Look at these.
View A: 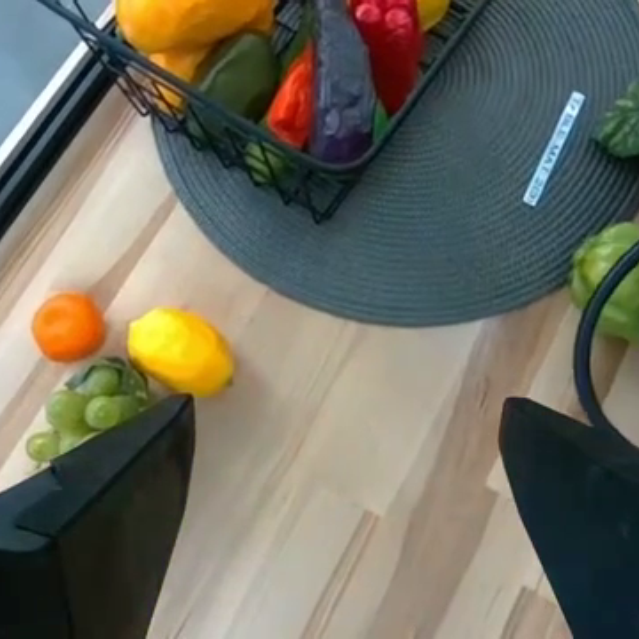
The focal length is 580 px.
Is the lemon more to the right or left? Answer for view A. Left
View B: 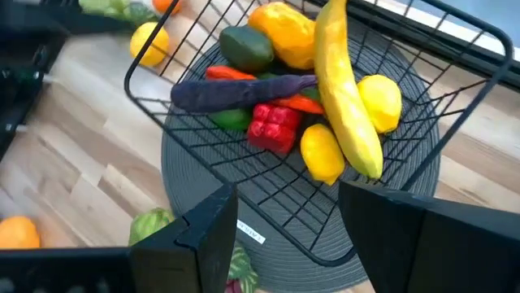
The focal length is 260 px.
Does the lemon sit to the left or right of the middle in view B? Right
